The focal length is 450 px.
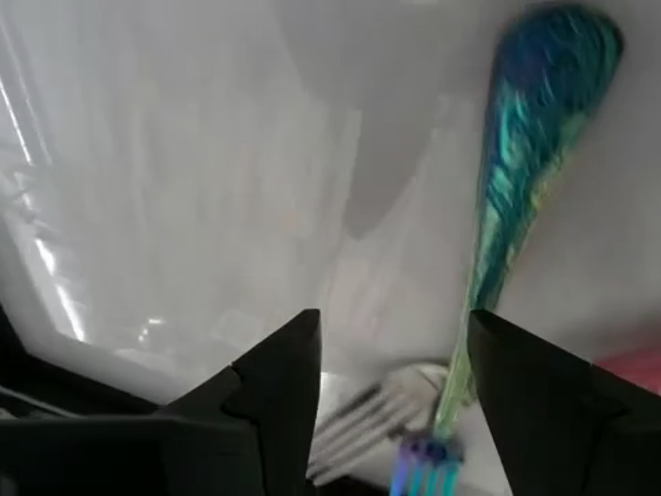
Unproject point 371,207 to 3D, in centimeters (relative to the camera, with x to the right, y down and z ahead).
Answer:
(1.2, -1.1, 12.6)

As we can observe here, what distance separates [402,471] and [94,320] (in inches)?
6.91

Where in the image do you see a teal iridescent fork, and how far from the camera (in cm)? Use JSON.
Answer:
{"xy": [515, 207], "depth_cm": 10.1}

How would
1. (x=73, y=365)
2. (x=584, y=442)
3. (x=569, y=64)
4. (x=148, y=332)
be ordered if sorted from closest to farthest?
(x=584, y=442)
(x=569, y=64)
(x=148, y=332)
(x=73, y=365)

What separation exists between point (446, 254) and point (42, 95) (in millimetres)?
142

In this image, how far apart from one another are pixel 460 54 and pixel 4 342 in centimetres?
28.3

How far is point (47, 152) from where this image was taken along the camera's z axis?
6.72 inches

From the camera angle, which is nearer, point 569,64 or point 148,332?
point 569,64

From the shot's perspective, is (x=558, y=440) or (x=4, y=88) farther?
(x=4, y=88)

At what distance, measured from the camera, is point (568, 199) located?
0.331 feet

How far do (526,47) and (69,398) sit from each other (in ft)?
0.962

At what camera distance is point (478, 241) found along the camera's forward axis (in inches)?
4.42

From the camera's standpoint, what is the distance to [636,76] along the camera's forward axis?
80 millimetres

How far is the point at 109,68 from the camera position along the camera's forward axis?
13.3cm

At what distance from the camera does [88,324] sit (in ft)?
0.811

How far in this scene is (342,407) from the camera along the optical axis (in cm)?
19.8

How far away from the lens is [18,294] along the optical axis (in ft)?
0.826

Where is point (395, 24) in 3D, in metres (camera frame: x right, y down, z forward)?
(0.014, -0.047, 0.093)
